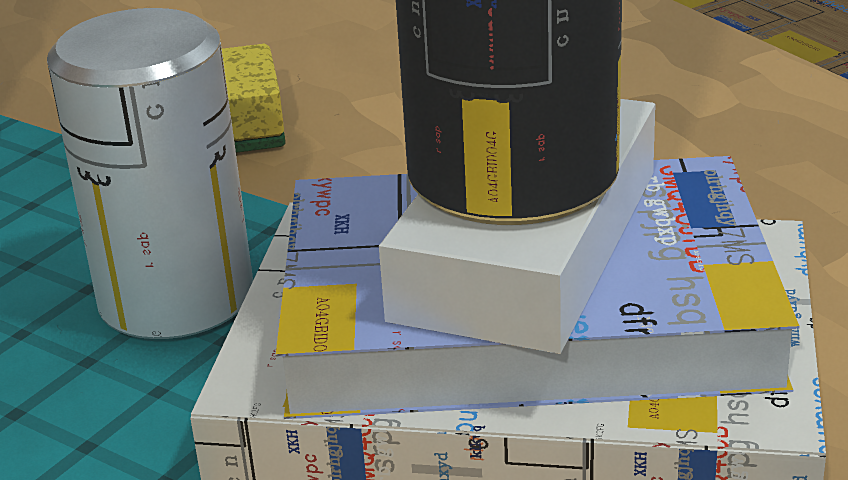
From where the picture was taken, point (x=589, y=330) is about 496 mm away.
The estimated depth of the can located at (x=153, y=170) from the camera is 561 mm.
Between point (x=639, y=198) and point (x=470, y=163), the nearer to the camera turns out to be point (x=470, y=163).
